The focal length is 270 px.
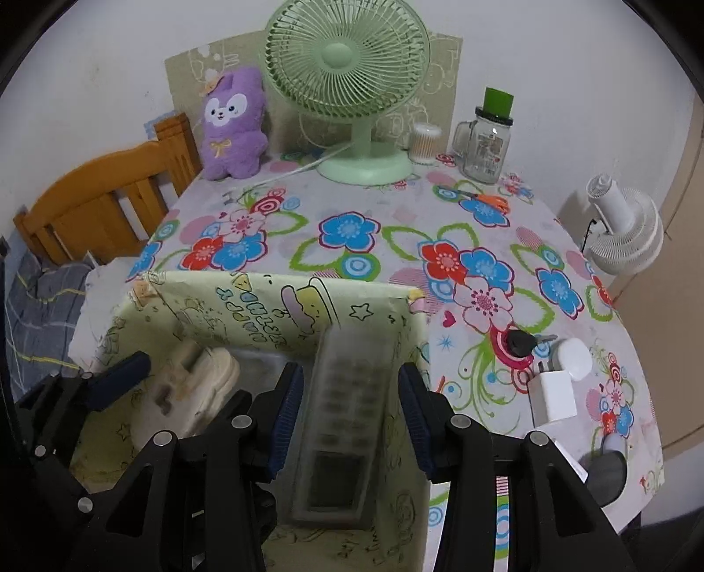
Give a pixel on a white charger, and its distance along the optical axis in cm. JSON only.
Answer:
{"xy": [552, 394], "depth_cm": 17.3}

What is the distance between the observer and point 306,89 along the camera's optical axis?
0.871ft

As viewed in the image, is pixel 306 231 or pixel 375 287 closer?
pixel 375 287

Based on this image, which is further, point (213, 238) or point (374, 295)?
point (213, 238)

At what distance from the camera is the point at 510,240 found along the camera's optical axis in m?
0.329

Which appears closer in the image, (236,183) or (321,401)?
(321,401)

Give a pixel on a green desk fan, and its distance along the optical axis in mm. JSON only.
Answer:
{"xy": [348, 79], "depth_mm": 245}

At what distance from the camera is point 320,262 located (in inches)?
11.64

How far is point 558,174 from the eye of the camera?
0.527m

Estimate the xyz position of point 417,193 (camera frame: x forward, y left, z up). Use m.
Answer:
(0.392, -0.106, 0.168)

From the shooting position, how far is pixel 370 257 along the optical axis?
30.2 cm

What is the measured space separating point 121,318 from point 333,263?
8.57 inches

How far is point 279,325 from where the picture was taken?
0.586ft

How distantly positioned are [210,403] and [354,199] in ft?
1.107

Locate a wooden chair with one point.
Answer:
(101, 207)

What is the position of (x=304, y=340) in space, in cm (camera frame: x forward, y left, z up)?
(18.9, 3.2, -2.8)

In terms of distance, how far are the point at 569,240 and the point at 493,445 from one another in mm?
459

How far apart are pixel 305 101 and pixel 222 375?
1.127 feet

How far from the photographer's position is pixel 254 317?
0.175m

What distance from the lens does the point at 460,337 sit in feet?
0.780

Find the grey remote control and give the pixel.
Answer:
[346, 423]
